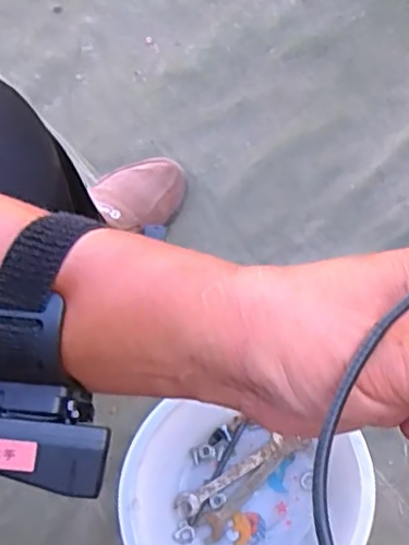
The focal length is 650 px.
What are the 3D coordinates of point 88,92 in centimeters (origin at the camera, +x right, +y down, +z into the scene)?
(-14.8, -24.3, 94.1)

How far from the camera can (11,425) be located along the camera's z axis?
0.274 m

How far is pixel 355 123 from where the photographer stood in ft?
2.713

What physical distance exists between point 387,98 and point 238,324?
690 mm

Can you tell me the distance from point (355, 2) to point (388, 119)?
0.181m

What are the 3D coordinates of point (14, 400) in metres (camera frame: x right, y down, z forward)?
(-0.074, 0.052, 0.277)

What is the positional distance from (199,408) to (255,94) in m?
0.421

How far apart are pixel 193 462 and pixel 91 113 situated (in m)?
0.482

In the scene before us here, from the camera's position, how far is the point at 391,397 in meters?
0.210

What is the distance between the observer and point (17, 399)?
0.909ft

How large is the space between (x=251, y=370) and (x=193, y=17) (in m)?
0.813

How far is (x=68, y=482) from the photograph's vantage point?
277 millimetres

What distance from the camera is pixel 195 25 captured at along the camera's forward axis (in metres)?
0.939

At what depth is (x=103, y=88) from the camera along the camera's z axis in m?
0.937

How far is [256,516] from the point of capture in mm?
704

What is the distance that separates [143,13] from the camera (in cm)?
96.2

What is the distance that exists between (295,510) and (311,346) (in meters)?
0.542

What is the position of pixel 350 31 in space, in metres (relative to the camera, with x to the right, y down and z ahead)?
(0.203, -0.327, 0.877)
